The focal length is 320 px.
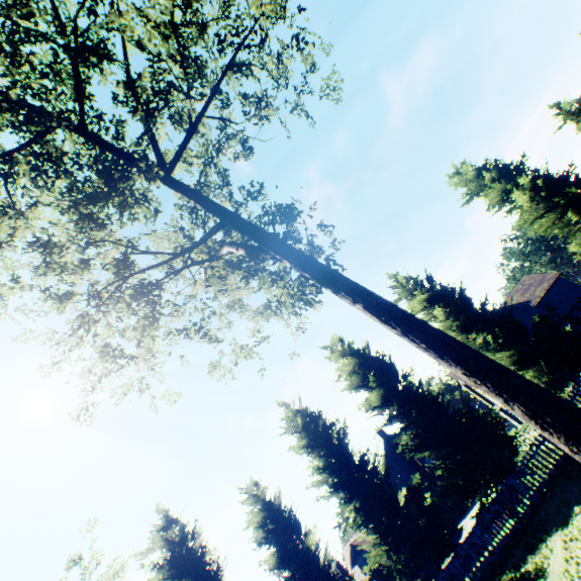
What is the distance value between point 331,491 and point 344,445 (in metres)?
2.39

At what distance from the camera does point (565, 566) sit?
7.82m

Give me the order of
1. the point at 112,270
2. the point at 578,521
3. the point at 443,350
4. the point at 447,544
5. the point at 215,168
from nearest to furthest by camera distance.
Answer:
1. the point at 443,350
2. the point at 578,521
3. the point at 112,270
4. the point at 215,168
5. the point at 447,544

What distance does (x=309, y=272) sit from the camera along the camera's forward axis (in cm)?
836

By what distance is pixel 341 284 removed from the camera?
7.80 meters

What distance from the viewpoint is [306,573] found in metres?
17.0

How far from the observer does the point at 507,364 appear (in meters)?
17.4

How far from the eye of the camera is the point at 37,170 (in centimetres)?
920

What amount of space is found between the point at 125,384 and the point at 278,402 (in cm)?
1070

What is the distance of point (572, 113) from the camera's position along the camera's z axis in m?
22.0

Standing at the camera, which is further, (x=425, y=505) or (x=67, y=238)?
(x=425, y=505)

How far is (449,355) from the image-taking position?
247 inches

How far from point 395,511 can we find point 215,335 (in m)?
13.5

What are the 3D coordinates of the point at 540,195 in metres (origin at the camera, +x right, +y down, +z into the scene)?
(15.64, -5.97, 20.02)

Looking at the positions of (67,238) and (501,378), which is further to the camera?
(67,238)

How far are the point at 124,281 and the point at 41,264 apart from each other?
3202mm

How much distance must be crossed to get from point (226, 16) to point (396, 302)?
18696 mm

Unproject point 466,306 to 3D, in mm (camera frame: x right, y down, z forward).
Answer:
(10521, 947, 19285)

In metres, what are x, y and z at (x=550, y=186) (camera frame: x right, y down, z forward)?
(15.80, -6.35, 19.42)

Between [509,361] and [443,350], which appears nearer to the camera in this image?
[443,350]

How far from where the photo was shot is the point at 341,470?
59.5 feet

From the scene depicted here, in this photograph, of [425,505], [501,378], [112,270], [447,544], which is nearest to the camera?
[501,378]

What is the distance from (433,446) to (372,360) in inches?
208
